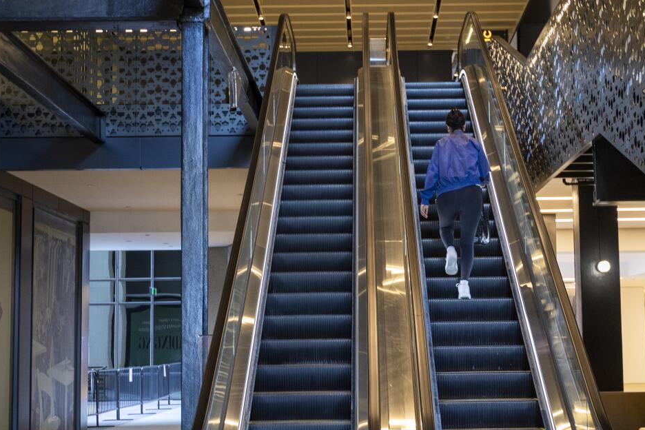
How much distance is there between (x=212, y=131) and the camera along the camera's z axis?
1425 centimetres

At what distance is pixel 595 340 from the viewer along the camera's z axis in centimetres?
1372

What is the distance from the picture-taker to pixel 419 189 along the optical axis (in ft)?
36.4

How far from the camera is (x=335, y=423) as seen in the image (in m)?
7.35

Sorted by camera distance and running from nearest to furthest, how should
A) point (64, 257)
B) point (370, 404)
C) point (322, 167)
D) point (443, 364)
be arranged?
point (370, 404)
point (443, 364)
point (322, 167)
point (64, 257)

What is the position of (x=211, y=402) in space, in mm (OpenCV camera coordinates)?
(-681, 1151, 6701)

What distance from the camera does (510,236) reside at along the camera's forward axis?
29.9 feet

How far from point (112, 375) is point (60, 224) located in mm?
6255

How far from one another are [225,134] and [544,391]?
7.85m

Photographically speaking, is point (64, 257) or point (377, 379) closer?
point (377, 379)

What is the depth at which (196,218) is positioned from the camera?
8506mm

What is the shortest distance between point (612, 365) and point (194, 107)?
24.0ft

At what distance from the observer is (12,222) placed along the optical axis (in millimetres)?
14977

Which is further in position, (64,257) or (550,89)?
(64,257)

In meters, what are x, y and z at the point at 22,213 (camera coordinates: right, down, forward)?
(-4.16, -0.02, 15.26)

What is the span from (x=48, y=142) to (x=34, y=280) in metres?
2.60

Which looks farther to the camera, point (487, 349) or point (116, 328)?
point (116, 328)

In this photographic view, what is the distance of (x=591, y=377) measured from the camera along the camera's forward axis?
6.36 m

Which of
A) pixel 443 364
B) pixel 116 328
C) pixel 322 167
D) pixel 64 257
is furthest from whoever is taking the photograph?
pixel 116 328

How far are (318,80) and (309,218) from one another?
1262cm

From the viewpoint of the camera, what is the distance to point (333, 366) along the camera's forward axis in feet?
25.9

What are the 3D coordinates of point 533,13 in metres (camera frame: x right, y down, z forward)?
(3.66, -3.50, 18.59)

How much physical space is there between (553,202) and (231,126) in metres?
6.75
